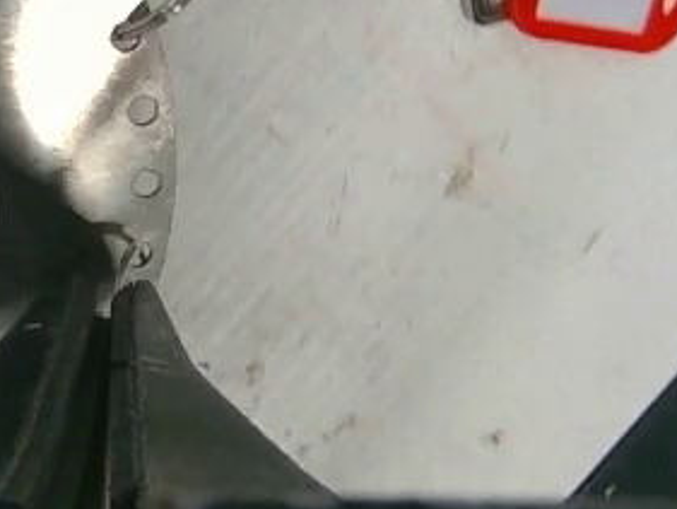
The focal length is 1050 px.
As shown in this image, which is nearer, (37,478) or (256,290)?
(37,478)

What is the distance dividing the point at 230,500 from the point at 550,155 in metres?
0.195

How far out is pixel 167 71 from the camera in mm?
167

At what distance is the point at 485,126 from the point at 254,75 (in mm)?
53

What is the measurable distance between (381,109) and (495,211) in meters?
0.039

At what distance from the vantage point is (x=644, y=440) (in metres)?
0.282

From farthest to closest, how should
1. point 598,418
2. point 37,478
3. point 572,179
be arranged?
point 598,418 → point 572,179 → point 37,478

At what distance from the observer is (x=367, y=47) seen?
0.611 ft

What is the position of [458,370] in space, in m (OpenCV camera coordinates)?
(0.025, 0.025, 0.236)

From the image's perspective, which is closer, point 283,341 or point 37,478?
point 37,478

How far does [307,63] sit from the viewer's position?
0.594 feet

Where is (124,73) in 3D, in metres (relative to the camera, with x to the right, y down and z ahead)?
(-0.033, -0.028, 0.157)

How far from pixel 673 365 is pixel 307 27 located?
14.4 cm

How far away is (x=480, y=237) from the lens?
22.1 cm

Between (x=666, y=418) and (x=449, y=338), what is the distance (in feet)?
0.266

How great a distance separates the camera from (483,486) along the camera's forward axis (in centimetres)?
25.8

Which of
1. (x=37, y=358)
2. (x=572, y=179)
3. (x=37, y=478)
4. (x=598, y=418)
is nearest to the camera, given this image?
(x=37, y=478)

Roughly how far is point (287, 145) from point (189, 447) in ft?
0.352

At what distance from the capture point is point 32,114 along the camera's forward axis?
0.503ft

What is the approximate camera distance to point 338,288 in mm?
208

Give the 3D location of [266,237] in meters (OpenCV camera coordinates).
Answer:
(-0.014, -0.003, 0.193)

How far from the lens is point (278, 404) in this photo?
0.213 metres
